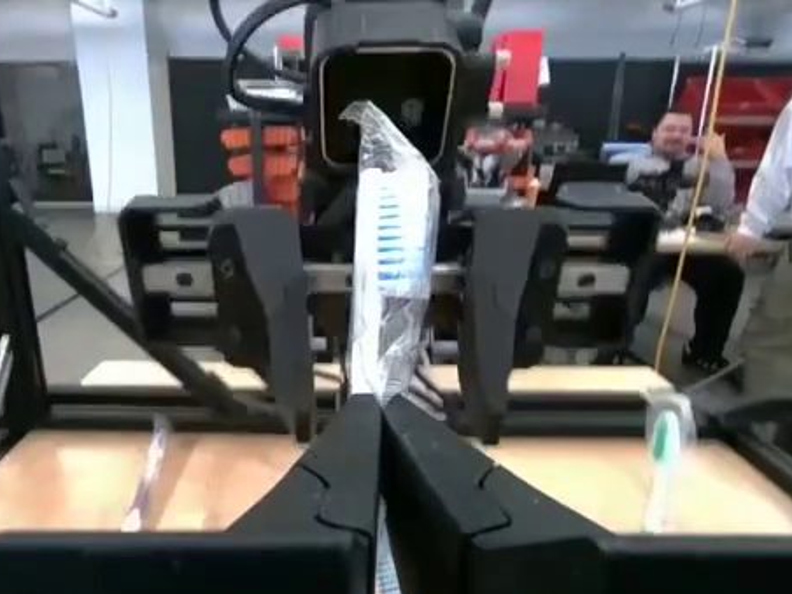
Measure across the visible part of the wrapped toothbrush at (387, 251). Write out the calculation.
Real span ≈ 1.8 cm
Endpoints: (354, 252), (435, 250)
Apparent span = √((435 − 354)² + (252 − 250)²) = 81 px
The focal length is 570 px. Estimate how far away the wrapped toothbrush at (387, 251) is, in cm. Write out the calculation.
Depth = focal length × real span / apparent span = 570 × 1.8 / 81 = 12.7 cm
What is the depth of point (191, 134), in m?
4.427
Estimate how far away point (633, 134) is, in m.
4.521
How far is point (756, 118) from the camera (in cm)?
360.9
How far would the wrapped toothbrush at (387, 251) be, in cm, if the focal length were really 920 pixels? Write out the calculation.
Depth = focal length × real span / apparent span = 920 × 1.8 / 81 = 20.4 cm
